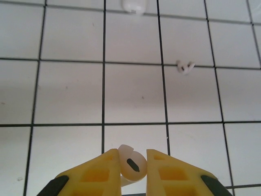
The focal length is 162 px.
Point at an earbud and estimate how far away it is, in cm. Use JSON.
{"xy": [131, 162], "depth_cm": 8.4}
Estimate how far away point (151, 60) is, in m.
0.28
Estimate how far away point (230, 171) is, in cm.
25.4
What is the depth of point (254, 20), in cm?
33.1
